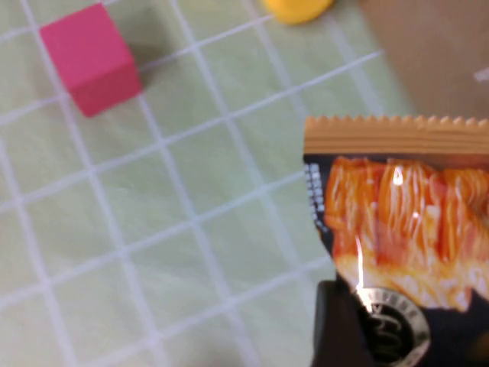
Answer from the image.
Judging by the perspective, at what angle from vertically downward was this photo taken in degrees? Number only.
15
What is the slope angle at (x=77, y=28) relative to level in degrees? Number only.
5
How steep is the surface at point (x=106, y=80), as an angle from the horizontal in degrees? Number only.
85
